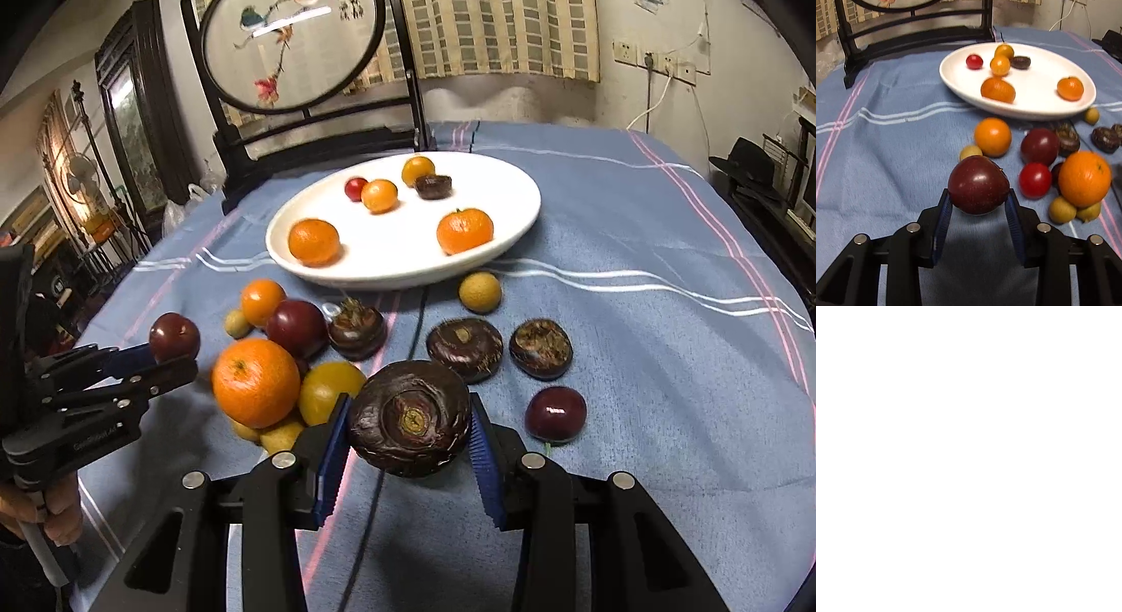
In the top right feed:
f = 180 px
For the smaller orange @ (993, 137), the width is 36mm.
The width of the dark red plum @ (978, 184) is 36mm.
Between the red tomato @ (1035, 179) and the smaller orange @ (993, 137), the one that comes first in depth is the red tomato.
